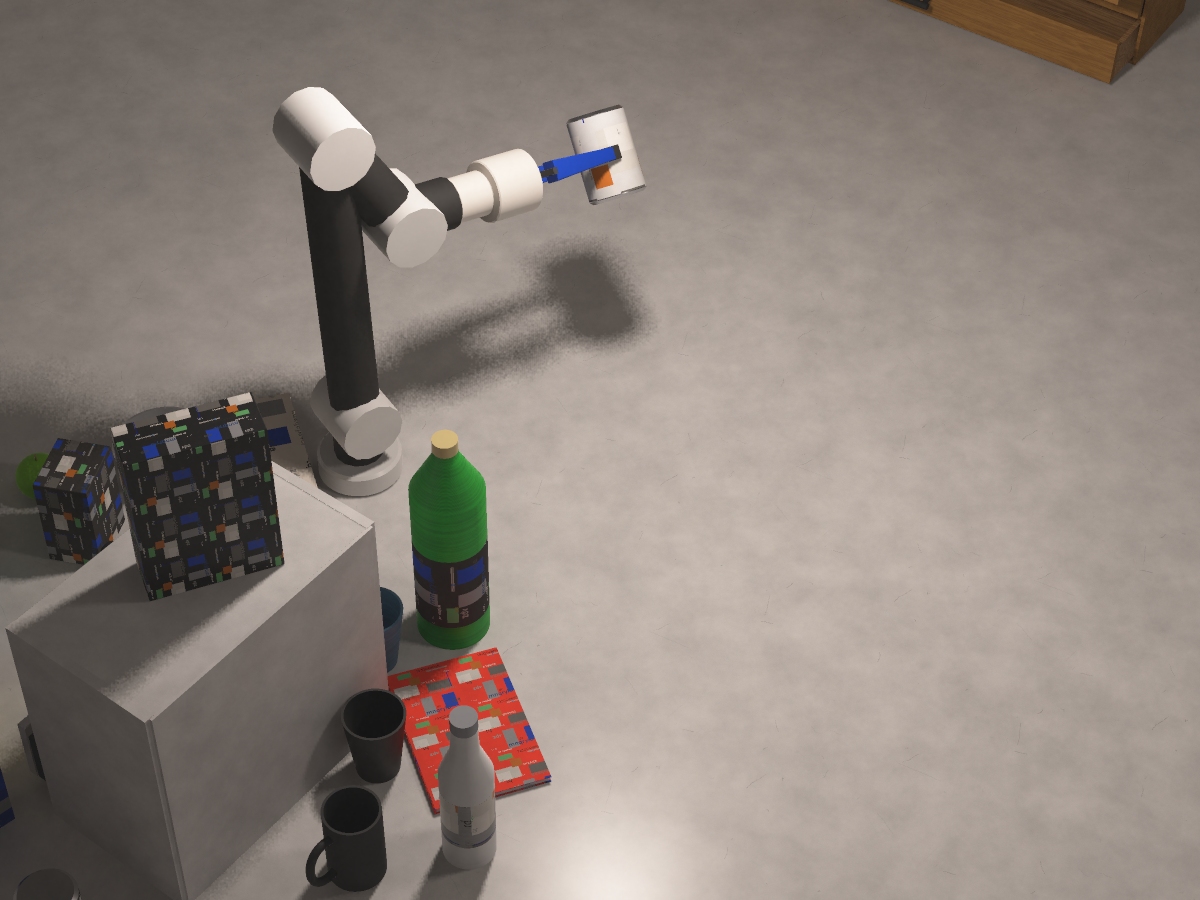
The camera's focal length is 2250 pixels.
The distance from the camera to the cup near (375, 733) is 2.57 m.
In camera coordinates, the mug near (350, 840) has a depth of 2.38 m.
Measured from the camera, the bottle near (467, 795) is 2.38 m away.
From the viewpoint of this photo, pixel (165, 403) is 2.98 m away.
